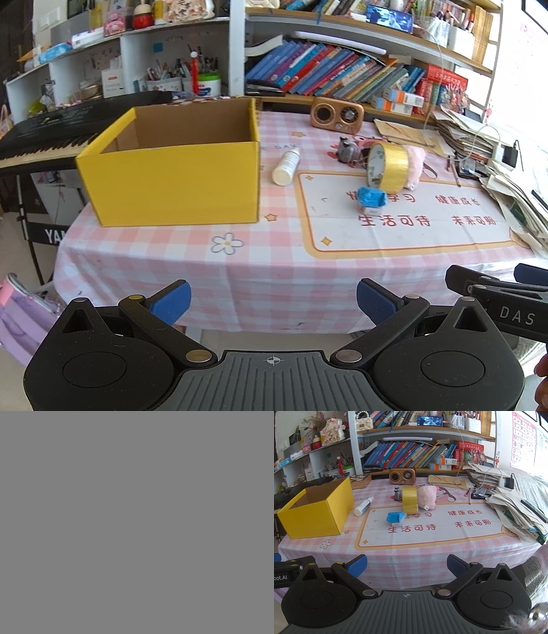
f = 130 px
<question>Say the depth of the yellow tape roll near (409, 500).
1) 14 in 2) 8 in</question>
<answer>1) 14 in</answer>
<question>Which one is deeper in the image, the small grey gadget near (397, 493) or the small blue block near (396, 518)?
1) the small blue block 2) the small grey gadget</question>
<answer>2) the small grey gadget</answer>
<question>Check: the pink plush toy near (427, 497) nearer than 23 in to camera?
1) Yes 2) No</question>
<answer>1) Yes</answer>
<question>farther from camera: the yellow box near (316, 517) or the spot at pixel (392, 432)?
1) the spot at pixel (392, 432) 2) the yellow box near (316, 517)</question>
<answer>1) the spot at pixel (392, 432)</answer>
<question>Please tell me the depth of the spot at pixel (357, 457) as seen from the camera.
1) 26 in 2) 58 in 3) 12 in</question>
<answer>1) 26 in</answer>
